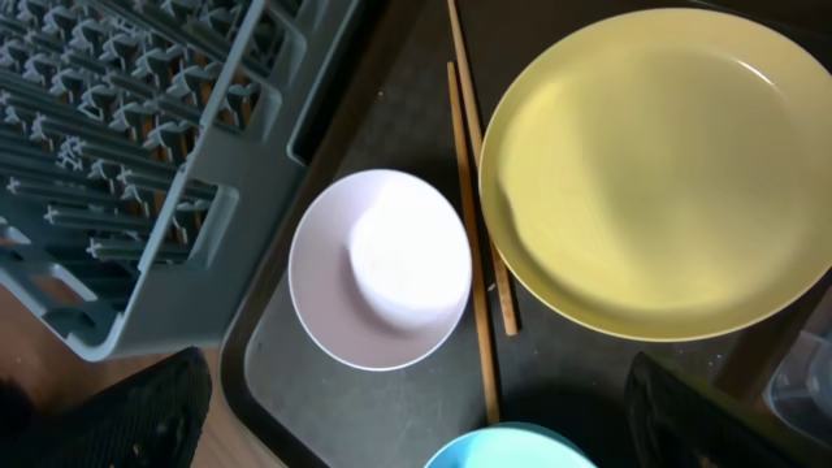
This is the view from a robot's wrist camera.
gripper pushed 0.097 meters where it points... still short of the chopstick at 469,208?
yep

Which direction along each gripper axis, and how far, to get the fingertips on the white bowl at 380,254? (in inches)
left: 0.9 inches, down: 2.6 inches, forward: 7.6 inches

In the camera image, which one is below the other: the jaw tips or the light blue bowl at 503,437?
the light blue bowl at 503,437

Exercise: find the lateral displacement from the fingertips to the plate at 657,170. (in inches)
right: 5.6 inches

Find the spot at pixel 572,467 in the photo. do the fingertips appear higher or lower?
higher

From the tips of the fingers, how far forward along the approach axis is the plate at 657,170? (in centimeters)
16.8 centimeters

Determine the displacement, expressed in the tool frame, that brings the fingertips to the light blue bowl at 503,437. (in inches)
right: 2.0 inches, down: 5.2 inches, forward: 3.8 inches

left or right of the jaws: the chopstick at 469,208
right

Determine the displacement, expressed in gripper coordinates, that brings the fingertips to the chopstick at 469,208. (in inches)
right: 1.5 inches, down: 1.2 inches, forward: 7.5 inches

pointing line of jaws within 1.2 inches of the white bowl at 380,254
nope

